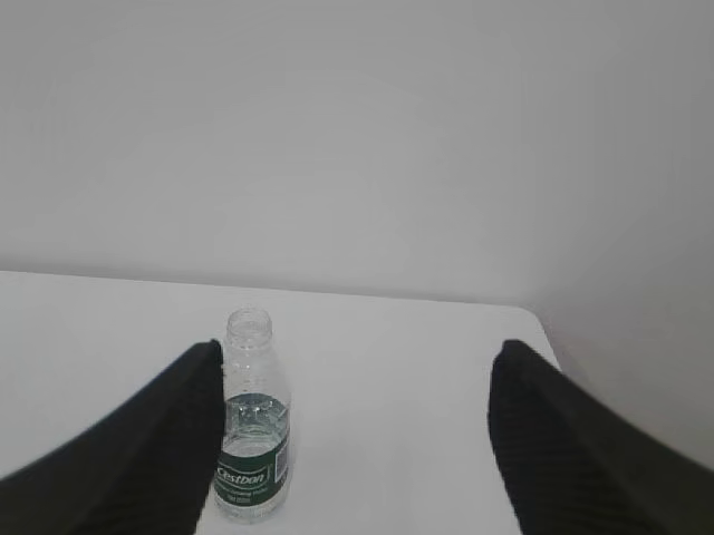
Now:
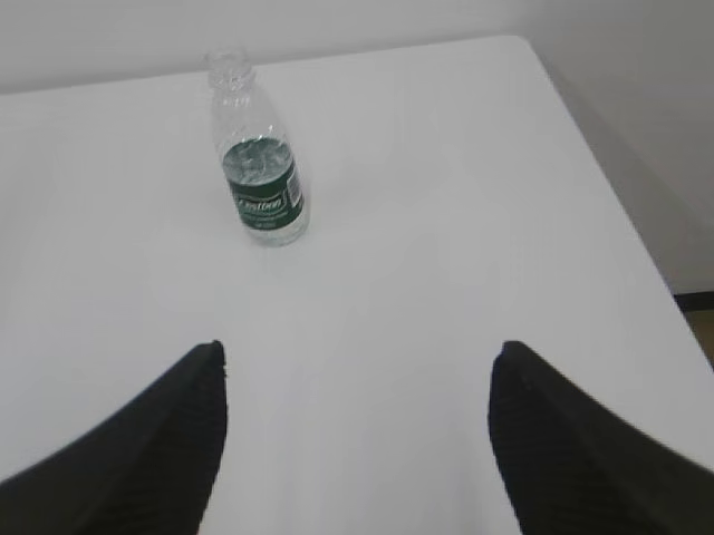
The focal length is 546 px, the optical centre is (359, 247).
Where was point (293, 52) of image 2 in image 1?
[308, 284]
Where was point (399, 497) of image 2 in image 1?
out of view
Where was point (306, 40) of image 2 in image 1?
[323, 275]
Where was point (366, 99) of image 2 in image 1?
[373, 350]
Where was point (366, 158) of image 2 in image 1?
[365, 422]
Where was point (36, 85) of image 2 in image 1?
[42, 267]
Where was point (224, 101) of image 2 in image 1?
[233, 364]
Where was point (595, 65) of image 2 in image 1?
[601, 350]
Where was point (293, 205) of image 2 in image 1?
[276, 480]
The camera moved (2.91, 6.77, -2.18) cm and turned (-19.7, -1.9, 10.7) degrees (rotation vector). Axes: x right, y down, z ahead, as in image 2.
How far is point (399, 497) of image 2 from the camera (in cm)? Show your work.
Match in image 1: out of view, so can't triangulate
Depth ≈ 33.8 cm
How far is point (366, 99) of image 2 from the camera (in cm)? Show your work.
Match in image 1: (373, 350)
Lens distortion: small
Without the rotation = (373, 350) rotated by (19.7, 1.9, -10.7) degrees = (392, 155)
Disparity in y = 155 − 99 = 56 px
Pixels from centre = 155 − 247 = -92 px
Depth = (focal length × move down − pixels from centre × move ahead) / disparity = (546 × 6.77 − (-92) × (-2.18)) / 56 = (3696.42 − 200.56) / 56 = 3495.86 / 56 = 62.4 cm
